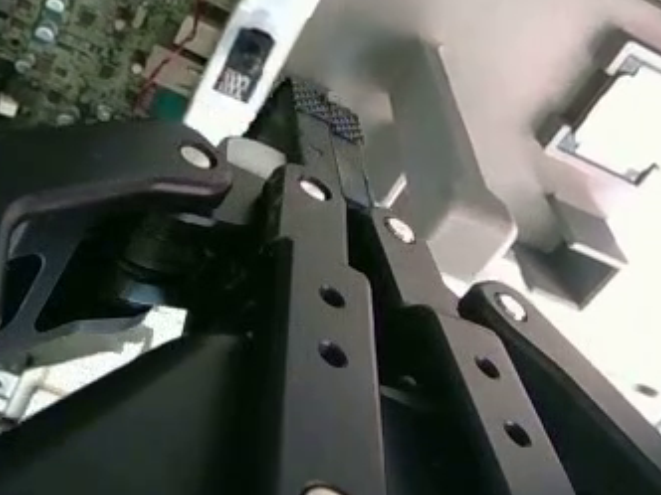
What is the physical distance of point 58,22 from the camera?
0.335 metres

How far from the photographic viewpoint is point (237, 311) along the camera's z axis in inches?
4.22

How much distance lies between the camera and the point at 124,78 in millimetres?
354

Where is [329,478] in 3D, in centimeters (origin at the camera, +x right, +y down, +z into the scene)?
(0.0, 2.0, 7.1)

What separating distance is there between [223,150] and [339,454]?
7.2cm

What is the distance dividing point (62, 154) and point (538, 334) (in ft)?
0.242

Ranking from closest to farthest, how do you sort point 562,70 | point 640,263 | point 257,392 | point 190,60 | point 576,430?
point 257,392 → point 576,430 → point 190,60 → point 562,70 → point 640,263

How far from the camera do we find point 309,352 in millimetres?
86

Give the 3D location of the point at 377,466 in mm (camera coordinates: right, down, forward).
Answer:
(4, 20, 76)

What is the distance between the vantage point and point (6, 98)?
13.47 inches

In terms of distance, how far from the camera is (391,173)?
371 mm

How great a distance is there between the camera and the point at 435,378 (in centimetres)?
10.1

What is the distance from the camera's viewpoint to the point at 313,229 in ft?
0.365

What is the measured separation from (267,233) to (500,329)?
3.8 cm

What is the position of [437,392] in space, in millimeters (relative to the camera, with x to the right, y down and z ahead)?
(13, 17, 99)

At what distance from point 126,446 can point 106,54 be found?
0.305m

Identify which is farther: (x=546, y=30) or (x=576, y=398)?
(x=546, y=30)

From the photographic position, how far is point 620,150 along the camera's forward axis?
387 mm

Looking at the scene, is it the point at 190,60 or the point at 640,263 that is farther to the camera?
the point at 640,263

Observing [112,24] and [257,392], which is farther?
[112,24]

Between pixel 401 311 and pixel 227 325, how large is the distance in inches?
0.95

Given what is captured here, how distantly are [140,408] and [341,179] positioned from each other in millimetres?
73

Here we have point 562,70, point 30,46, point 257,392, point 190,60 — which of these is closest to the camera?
point 257,392
